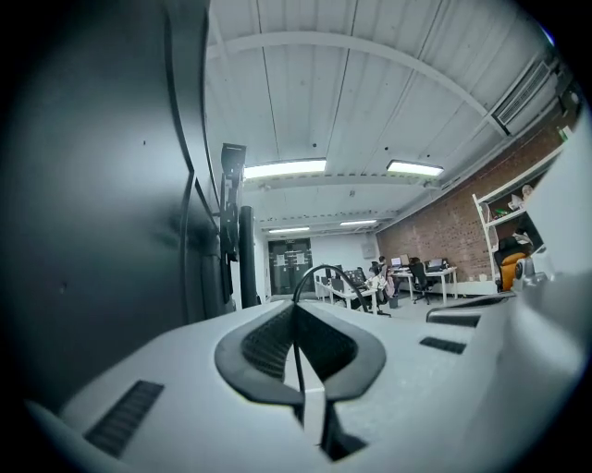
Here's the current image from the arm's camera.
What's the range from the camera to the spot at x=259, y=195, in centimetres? 292.2 cm.
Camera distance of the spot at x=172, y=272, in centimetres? 14.2 cm.
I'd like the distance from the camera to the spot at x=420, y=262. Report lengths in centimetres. 262.9 cm.
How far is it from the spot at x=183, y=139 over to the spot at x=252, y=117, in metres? 1.644 m.
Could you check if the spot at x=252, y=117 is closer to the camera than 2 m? Yes.
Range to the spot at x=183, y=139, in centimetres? 15.0 cm.
